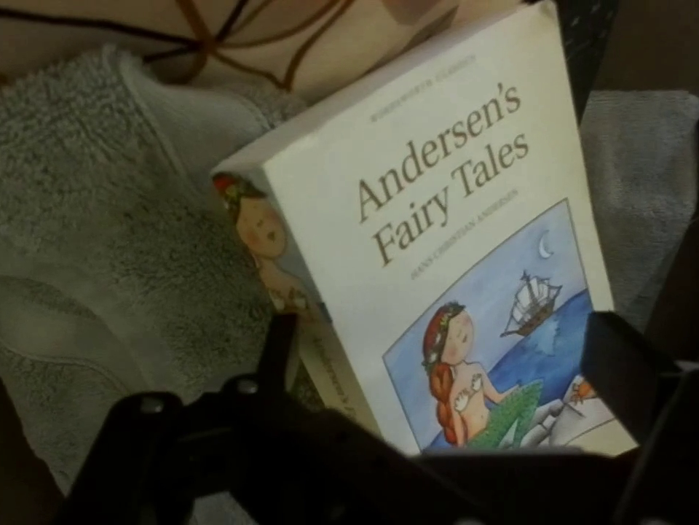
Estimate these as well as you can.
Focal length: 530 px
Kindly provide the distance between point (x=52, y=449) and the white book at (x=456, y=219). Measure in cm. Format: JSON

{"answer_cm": 18.3}

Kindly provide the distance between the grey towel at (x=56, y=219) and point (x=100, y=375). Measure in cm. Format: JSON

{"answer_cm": 8.7}

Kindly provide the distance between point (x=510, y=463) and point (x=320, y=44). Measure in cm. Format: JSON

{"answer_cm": 11.9}

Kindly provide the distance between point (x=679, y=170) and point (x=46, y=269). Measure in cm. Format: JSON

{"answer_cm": 35.9}

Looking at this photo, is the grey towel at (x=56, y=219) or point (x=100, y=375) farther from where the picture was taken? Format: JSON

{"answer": "point (x=100, y=375)"}

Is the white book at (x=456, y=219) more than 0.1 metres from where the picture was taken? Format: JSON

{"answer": true}

